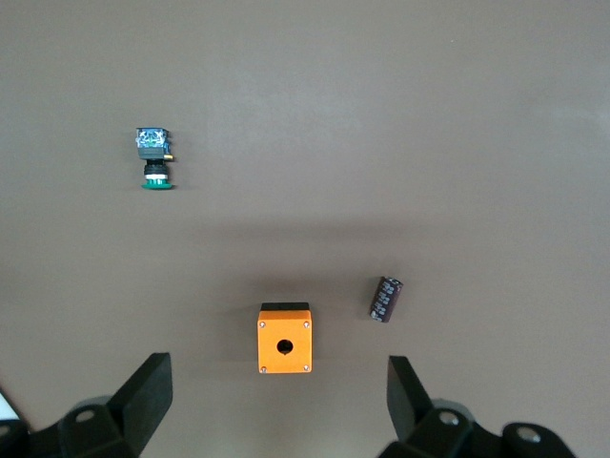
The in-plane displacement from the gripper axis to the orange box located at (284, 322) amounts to 1.7 centimeters to the left and 9.9 centimeters down.
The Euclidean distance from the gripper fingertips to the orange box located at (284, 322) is 33.3 centimeters.
